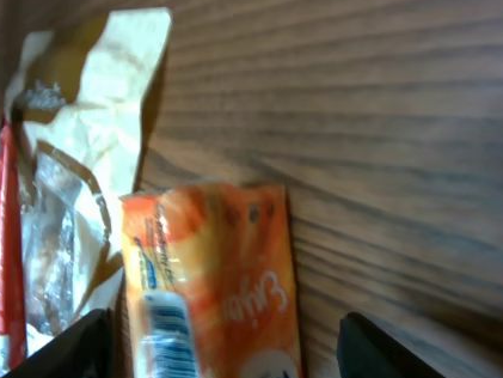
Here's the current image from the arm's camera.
[request] In the picture, is moving to the barcode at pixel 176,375 from the centre a move away from or towards the right edge?
[reply] away from
[request] If the gripper ignored the item closer to the image's bottom edge, which of the orange packet at pixel 204,233 or the barcode would it pick?
[reply] the orange packet
[request] If the barcode were pushed directly toward the centre of the photo, which way would it move in the image, left or right?
[reply] right
